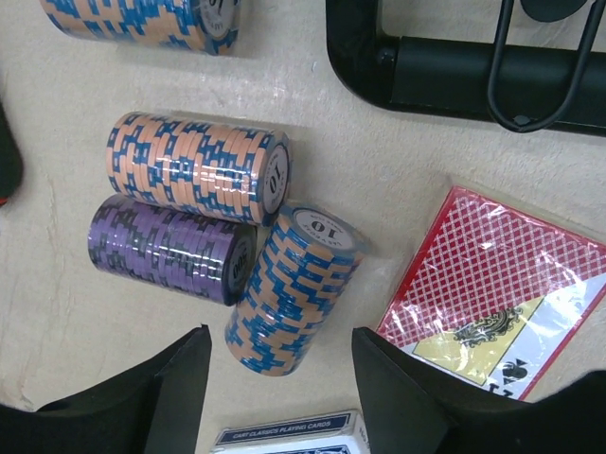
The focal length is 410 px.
does the spot at (182,360) sit closer to the lens than the spot at (306,113) does
Yes.
The spot at (209,261) — depth (centimetres)?
Close to 16.8 centimeters.
What is the true 3D distance from the spot at (209,261) to the spot at (182,360) (centimetres)?
Around 6.9 centimeters.
Checking: how far is the spot at (44,98) from the spot at (320,184) (centimetres)?
Estimated: 15.5 centimeters.
Estimate the distance between the camera and the spot at (320,184). [centimetres]
Estimated at 18.5 centimeters.
